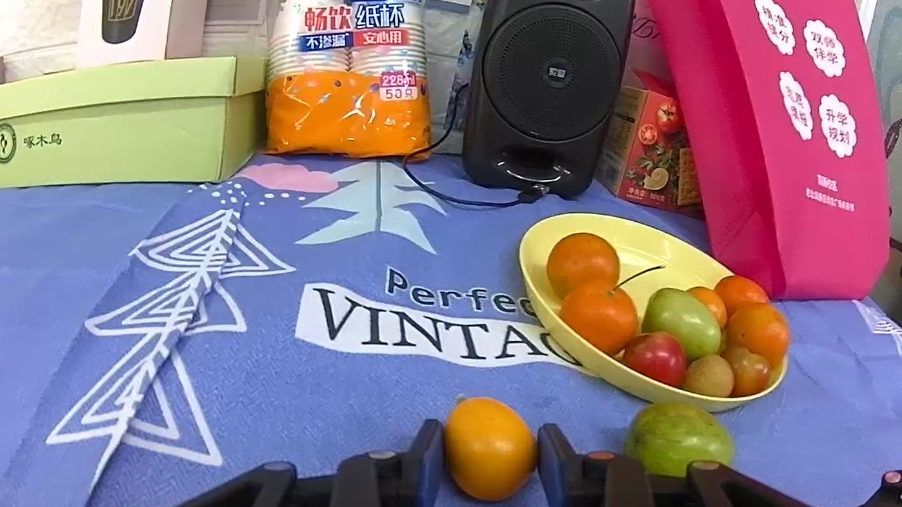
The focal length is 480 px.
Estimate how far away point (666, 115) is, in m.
0.40
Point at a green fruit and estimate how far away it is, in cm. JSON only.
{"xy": [668, 437], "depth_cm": 16.5}
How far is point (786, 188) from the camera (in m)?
0.34
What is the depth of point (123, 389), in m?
0.14
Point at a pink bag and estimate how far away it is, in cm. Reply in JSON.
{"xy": [761, 31], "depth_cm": 34.9}
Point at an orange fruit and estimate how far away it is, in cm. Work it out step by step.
Pixel: (489, 445)
Edge pixels: (490, 398), (490, 500)
Span in the image = 500 - 398 = 102 px
True span ~ 3.2 cm
Depth = focal length * true span / span in the image = 480 * 3.2 / 102 = 15.1 cm
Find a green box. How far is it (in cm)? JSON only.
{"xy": [162, 119], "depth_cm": 26.3}
